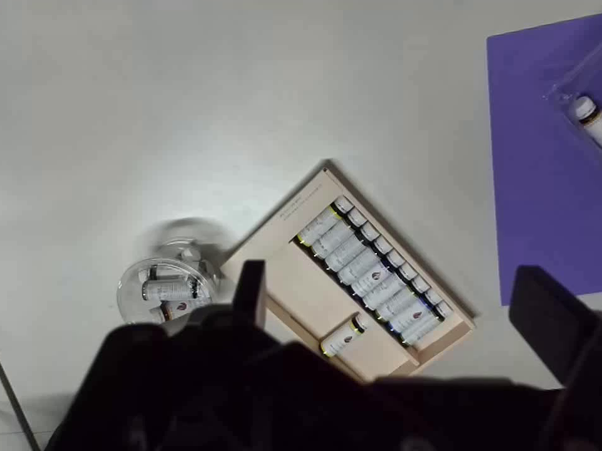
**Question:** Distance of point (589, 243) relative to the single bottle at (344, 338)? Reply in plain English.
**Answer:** A straight line from the single bottle at (344, 338) to point (589, 243) would be 32.6 cm long.

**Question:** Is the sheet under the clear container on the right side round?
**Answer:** No, it has straight edges.

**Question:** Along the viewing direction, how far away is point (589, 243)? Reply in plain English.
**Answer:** From the viewpoint of this photo, point (589, 243) is 55.8 cm away.

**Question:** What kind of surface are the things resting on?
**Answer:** They are on a smooth, plain light grey surface.

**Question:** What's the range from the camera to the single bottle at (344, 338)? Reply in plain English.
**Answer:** In camera coordinates, the single bottle at (344, 338) has a depth of 61.4 cm.

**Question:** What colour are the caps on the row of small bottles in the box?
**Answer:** The caps are white.

